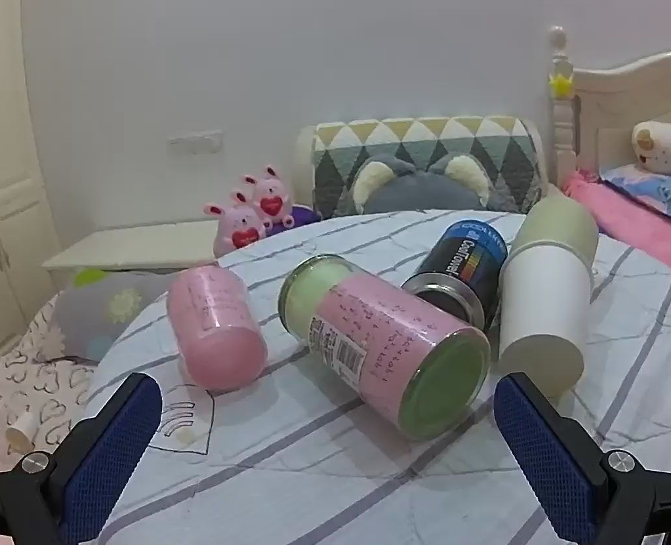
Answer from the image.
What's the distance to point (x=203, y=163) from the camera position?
141.9 cm
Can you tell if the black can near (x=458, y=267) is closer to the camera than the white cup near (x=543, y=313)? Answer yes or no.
no
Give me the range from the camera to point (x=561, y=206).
31.4 cm
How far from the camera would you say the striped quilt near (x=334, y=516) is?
16.2 cm
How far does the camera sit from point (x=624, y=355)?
22.5 cm
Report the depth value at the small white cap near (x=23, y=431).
68.3 cm
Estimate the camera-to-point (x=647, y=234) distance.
73.9 cm
